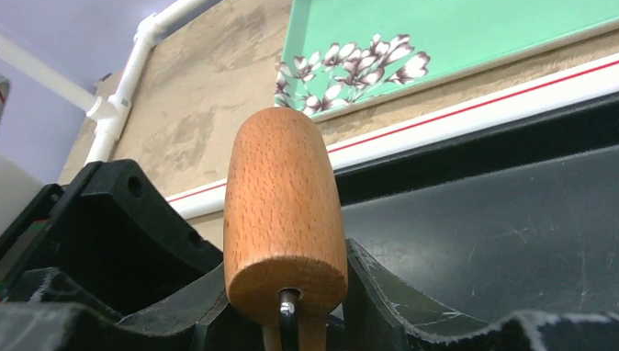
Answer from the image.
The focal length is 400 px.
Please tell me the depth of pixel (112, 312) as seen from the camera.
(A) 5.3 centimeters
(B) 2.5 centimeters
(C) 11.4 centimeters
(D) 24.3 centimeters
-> (C) 11.4 centimeters
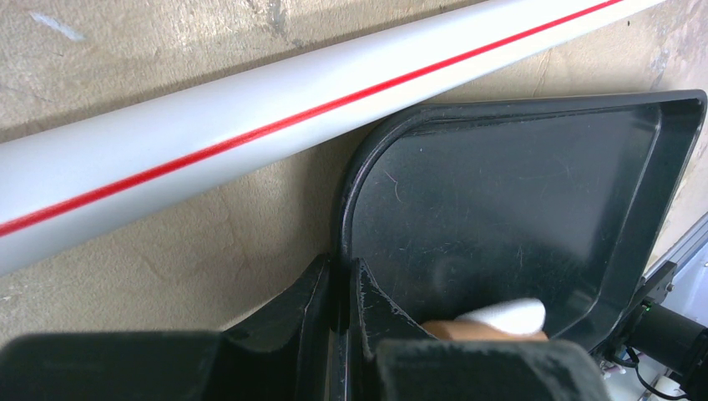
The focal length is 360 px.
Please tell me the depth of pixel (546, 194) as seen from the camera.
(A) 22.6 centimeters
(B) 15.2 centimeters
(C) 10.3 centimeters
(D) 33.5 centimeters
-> (A) 22.6 centimeters
